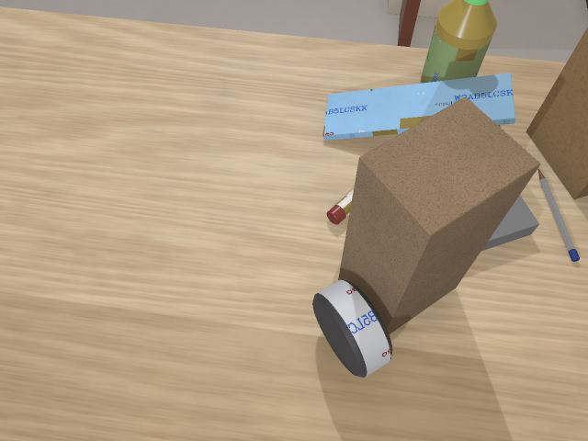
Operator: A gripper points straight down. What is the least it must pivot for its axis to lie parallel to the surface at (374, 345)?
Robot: 45°.
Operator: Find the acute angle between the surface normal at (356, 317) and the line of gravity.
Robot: 6°.
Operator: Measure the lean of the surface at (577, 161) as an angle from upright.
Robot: 0°.
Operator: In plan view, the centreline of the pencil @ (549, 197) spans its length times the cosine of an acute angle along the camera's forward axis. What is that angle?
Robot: 6°.
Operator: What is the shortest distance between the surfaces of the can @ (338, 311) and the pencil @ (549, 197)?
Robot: 0.234 m.
